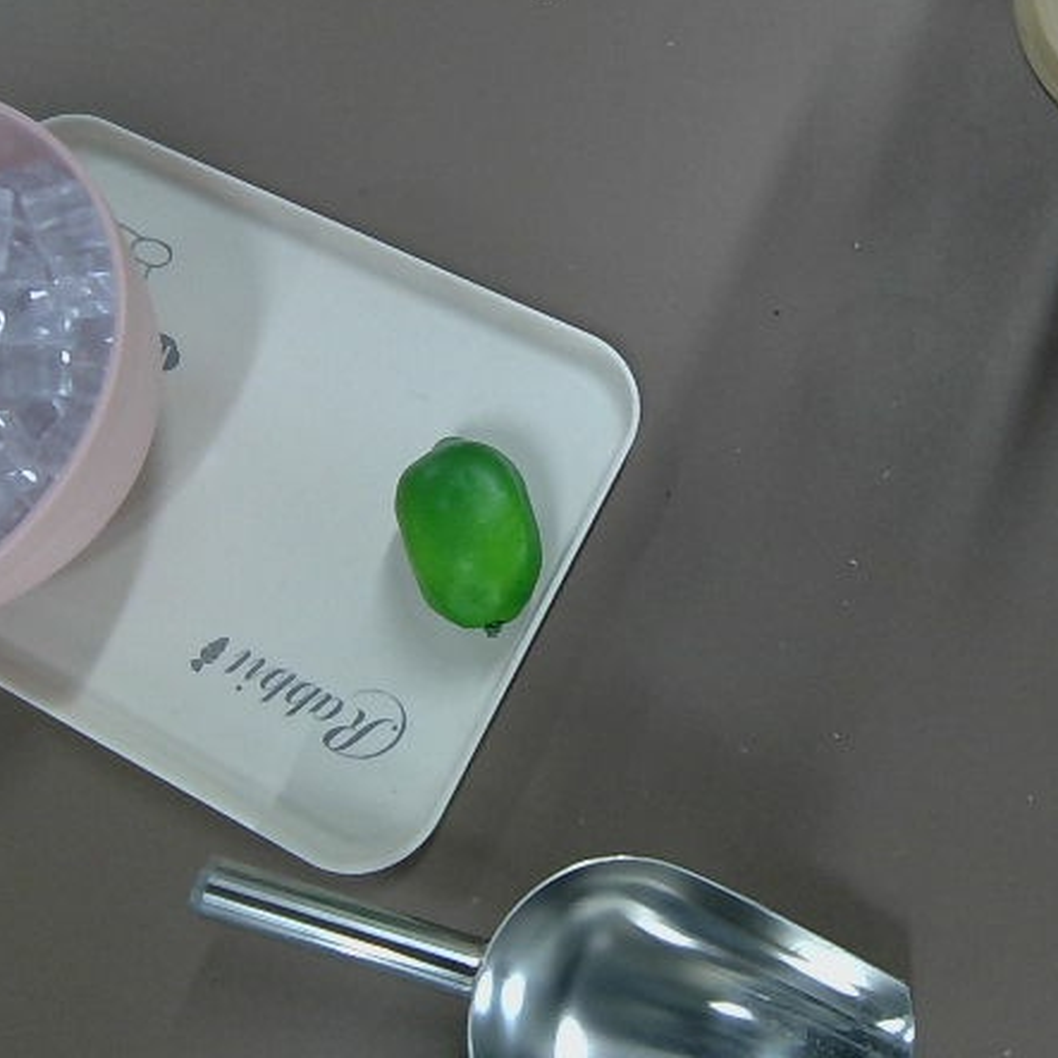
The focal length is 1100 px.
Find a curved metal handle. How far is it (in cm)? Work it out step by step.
Location: (230, 892)
Edge pixels: (197, 882), (476, 968)
Size in pixels = sqrt((476 - 197)^2 + (968 - 882)^2) = 292 px
Actual size: about 9.0 cm
Distance = focal length * actual size / size in pixels = 1100 * 9.0 / 292 = 33.9 cm
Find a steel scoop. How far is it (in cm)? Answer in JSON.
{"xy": [629, 956], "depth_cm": 36.5}
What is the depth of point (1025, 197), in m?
0.448
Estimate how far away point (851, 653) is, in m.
0.406
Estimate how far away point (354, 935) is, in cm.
34.6
